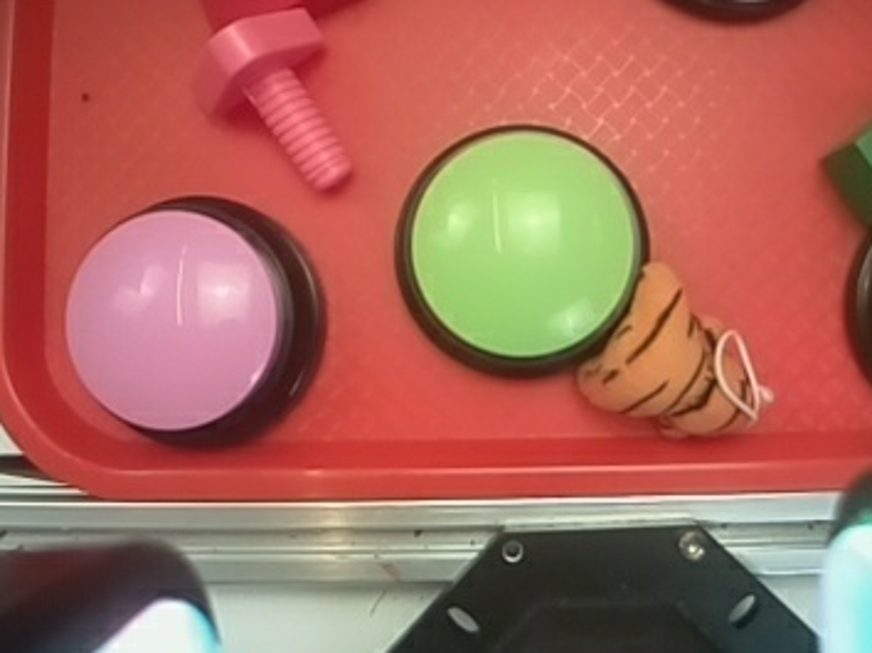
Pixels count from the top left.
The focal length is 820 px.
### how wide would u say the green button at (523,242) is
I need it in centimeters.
My estimate is 7.8 centimeters.

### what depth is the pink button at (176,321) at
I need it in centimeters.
That's 25.7 centimeters.

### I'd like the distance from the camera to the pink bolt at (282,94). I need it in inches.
Estimated at 10.7 inches.

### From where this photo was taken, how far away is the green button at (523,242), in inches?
Approximately 10.2 inches.

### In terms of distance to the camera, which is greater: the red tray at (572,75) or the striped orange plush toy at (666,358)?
The red tray is further.

